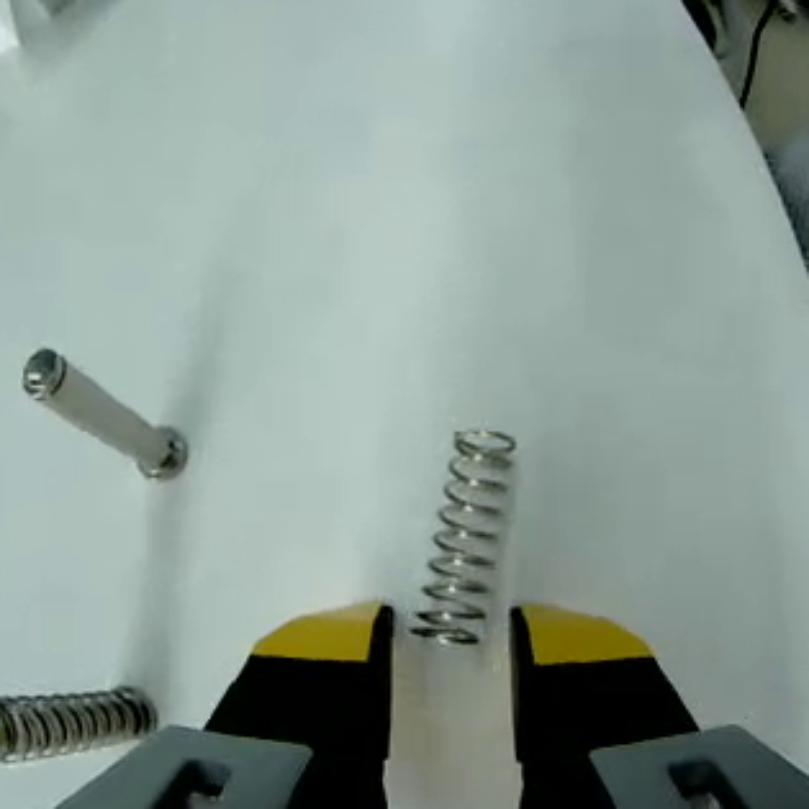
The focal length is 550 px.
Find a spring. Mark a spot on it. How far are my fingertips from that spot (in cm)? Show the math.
Where the fingertips would meet: pixel (452, 629), depth ~ 11.6 cm
Spring: pixel (476, 491), depth ~ 13.7 cm
Ahead = object depth - fingertip depth = 13.7 - 11.6 = 2.1 cm
Right of the fingertips ~ 0.6 cm
Down from the fingertips ~ -2.9 cm
Distance = sqrt(ahead**2 + right**2 + down**2) = sqrt(2.1**2 + 0.6**2 + (-2.9)**2) = 3.6 cm
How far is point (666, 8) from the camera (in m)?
0.24
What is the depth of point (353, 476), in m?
0.14
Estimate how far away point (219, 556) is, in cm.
13.3
